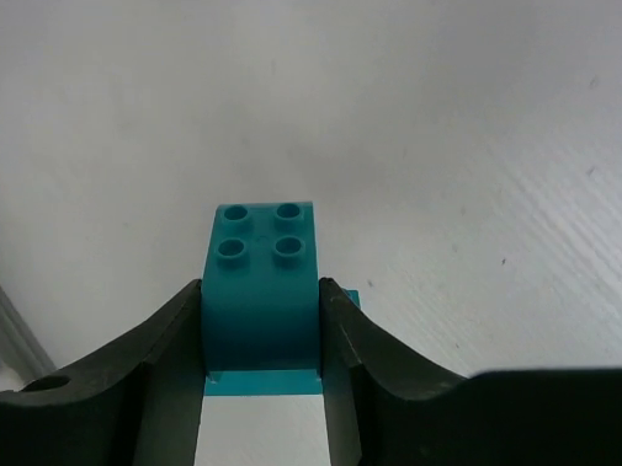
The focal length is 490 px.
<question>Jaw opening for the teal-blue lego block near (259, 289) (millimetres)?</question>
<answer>31 millimetres</answer>
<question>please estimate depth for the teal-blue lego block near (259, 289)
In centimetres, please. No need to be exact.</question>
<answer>The depth is 13 centimetres.</answer>
